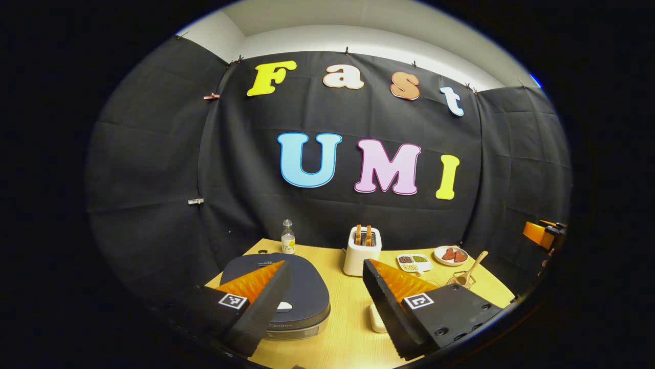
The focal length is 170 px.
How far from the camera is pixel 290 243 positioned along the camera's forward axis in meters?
0.680

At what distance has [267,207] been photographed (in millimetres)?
836

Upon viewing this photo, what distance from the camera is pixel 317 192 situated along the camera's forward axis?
0.826 meters

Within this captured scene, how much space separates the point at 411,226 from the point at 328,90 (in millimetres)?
965

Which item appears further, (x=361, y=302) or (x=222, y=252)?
(x=222, y=252)

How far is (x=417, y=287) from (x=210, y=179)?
3.420ft

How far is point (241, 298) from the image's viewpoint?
0.067m

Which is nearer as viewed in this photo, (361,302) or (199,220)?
(361,302)

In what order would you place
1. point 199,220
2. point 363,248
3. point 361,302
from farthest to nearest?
point 199,220 → point 363,248 → point 361,302

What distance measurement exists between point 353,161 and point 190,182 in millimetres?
915

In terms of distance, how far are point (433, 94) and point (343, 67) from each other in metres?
0.601

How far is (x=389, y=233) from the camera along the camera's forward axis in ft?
2.625

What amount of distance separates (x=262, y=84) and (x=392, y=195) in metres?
1.052

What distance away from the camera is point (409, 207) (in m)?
0.779

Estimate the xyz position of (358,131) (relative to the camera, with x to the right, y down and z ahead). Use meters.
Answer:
(0.155, -0.332, 0.791)

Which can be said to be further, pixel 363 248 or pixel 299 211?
pixel 299 211

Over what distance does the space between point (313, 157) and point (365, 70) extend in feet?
2.244

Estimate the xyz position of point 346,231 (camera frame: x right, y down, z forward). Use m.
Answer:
(0.095, 0.268, 0.850)

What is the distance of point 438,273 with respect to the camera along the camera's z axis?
0.488m

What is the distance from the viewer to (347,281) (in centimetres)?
51.2

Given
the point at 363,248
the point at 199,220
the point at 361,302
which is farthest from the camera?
the point at 199,220

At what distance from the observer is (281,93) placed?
2.513ft

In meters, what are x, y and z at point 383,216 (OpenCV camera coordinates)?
(0.276, 0.162, 0.794)
